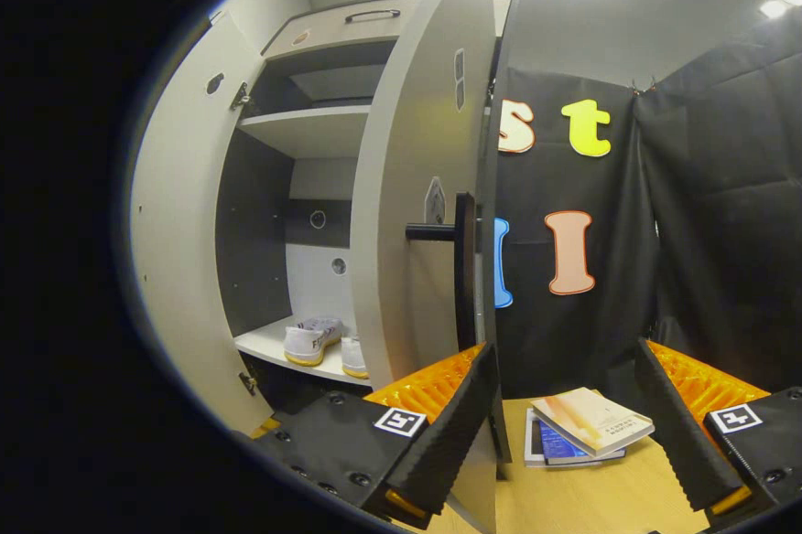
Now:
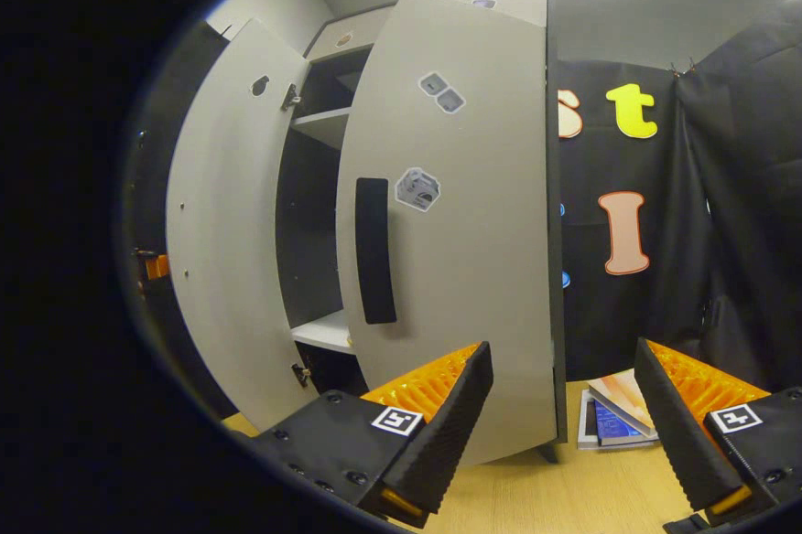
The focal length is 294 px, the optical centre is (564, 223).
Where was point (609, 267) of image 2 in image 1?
[553, 287]
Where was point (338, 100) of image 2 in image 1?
[290, 100]
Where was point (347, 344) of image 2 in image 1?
[284, 357]
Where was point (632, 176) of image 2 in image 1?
[580, 194]
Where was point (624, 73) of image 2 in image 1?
[583, 88]
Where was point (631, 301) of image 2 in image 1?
[573, 321]
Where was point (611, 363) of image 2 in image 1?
[551, 384]
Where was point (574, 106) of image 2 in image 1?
[528, 120]
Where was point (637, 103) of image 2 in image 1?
[592, 120]
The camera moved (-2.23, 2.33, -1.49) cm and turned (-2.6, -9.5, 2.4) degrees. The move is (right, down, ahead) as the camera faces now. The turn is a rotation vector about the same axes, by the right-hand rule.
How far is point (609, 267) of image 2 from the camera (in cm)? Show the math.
Same point in image 1: (553, 287)
Lens distortion: too large to triangulate
Estimated depth ≈ 88.4 cm
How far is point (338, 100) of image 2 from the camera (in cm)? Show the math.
Same point in image 1: (290, 100)
Lens distortion: too large to triangulate
Estimated depth ≈ 45.1 cm
